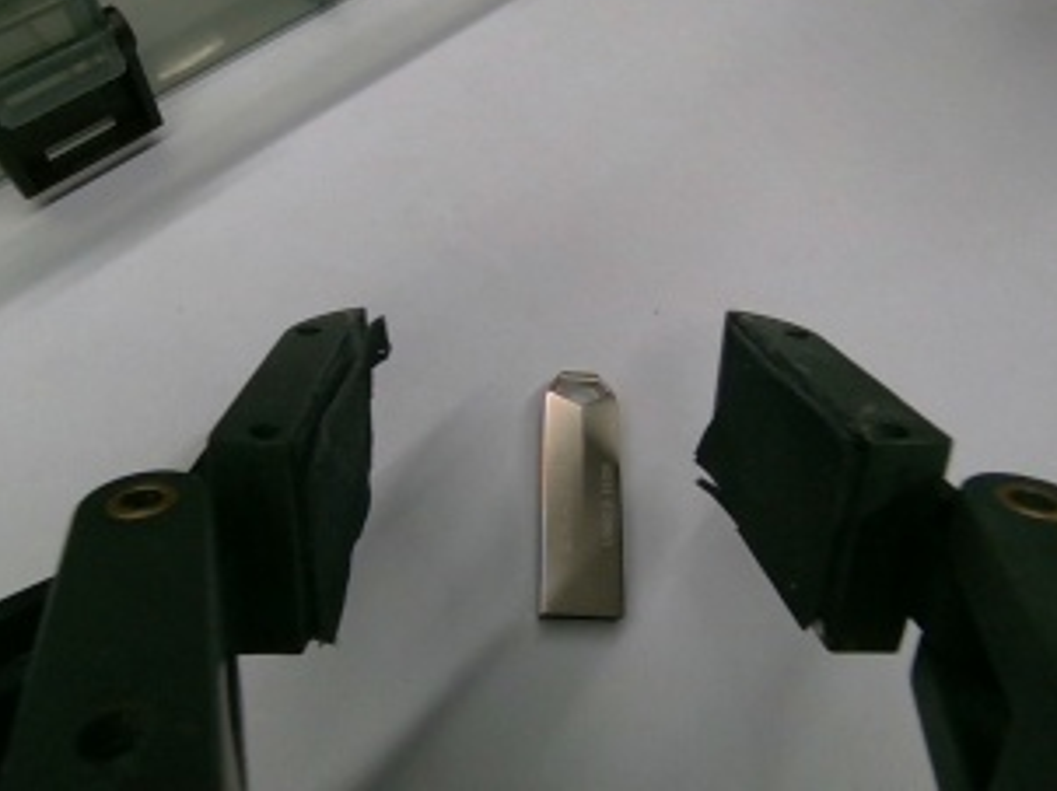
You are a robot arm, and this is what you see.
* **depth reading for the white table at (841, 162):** 15.9 centimetres
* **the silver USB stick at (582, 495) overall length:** 3.9 centimetres
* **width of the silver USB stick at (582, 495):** 1.3 centimetres
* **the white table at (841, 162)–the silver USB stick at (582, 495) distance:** 9.6 centimetres
